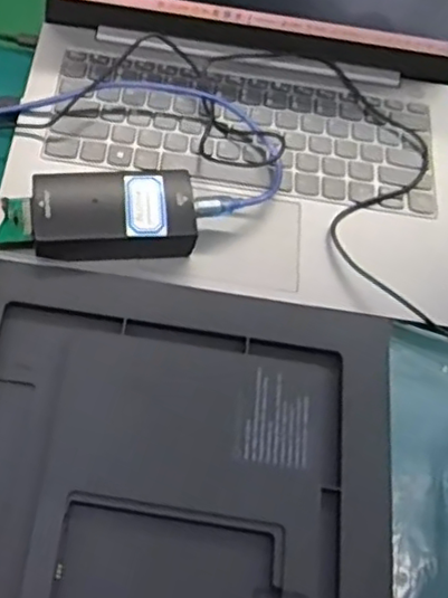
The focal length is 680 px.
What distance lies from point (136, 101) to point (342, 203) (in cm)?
16.7

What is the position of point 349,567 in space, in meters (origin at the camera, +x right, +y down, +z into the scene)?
(0.064, 0.144, 0.377)

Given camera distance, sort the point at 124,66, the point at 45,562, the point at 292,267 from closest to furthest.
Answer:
the point at 45,562, the point at 292,267, the point at 124,66

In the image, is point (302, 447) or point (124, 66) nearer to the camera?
point (302, 447)

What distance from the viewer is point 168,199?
441 mm

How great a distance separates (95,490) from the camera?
0.368m

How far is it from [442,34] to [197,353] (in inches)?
12.95

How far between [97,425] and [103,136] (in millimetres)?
216

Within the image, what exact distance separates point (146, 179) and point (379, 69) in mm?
234

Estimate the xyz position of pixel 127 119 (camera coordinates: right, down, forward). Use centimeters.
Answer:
(-7.3, -13.1, 50.1)

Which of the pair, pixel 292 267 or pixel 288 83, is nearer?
pixel 292 267

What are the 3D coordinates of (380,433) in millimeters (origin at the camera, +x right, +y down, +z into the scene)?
(88, 79, 416)

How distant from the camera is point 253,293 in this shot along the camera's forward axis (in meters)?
0.457

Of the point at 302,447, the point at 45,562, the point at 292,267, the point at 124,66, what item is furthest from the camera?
the point at 124,66

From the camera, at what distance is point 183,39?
540 millimetres

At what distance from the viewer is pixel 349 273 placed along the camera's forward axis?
480 mm

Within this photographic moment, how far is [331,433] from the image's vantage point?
16.19 inches

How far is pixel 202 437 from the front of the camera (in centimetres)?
39.4

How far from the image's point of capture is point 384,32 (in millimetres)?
562

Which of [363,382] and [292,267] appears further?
[292,267]

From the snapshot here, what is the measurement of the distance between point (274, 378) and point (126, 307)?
9.9cm

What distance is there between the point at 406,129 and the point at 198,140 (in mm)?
162

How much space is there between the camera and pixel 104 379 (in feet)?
1.312
